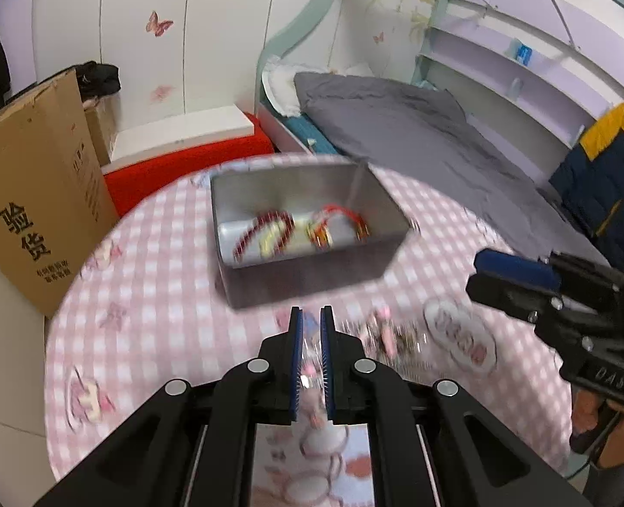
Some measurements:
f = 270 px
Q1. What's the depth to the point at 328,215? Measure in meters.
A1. It's roughly 0.266 meters from the lens.

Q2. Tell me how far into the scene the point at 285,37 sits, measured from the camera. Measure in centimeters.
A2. 98.2 centimeters.

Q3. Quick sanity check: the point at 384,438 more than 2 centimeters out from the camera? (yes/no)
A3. Yes.

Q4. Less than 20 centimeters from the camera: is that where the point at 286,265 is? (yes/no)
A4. Yes.

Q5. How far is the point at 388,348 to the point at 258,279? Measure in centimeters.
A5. I'd say 11.0 centimeters.

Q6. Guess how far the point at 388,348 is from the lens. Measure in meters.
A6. About 0.189 meters.

